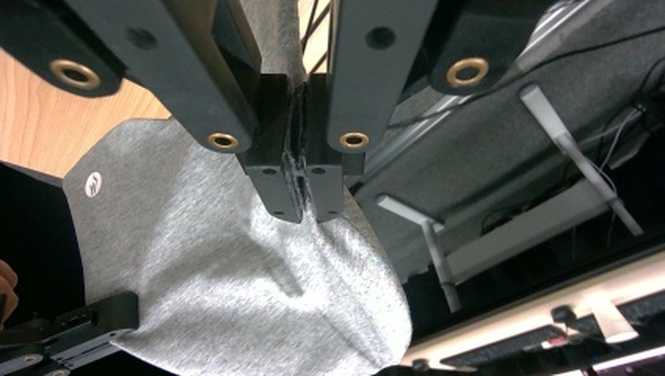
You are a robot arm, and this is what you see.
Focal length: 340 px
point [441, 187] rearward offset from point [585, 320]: 66.3 cm.
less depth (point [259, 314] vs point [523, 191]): Point [259, 314].
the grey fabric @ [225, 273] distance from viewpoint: 18.0 cm.
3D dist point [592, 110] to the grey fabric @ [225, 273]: 172.2 cm.
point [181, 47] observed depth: 4.9 cm.
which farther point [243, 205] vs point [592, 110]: Point [592, 110].
